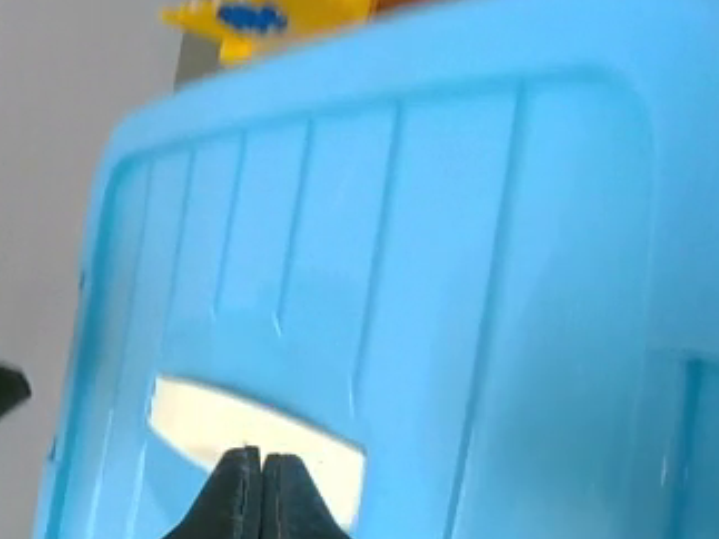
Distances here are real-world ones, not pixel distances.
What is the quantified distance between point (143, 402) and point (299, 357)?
4.28 inches

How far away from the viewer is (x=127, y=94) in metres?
0.837

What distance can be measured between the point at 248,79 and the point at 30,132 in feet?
1.840

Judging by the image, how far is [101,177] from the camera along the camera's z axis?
0.391 meters

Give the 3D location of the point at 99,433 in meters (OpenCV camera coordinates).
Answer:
(-0.113, 0.071, 0.366)

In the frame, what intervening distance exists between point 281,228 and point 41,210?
1.973 ft

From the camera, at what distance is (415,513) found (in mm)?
205

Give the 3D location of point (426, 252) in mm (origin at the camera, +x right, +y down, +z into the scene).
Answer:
(16, -4, 216)

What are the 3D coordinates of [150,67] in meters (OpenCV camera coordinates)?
(-0.202, -0.192, 0.847)

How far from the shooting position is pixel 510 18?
19.8 cm

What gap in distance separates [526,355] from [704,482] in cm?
4.9

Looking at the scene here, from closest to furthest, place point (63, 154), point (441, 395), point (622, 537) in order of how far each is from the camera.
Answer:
1. point (622, 537)
2. point (441, 395)
3. point (63, 154)

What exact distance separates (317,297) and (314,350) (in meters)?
0.015

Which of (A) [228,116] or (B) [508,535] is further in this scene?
(A) [228,116]

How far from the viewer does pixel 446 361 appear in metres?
0.205

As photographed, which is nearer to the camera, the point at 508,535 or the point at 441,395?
the point at 508,535

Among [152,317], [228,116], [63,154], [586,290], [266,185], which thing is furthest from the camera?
[63,154]

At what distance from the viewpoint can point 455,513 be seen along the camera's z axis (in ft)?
0.647

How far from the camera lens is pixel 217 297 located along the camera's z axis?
29.6cm

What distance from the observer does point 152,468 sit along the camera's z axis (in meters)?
0.317

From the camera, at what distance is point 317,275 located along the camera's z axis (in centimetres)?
24.9

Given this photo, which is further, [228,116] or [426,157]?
[228,116]

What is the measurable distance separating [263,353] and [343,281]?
4.3 centimetres
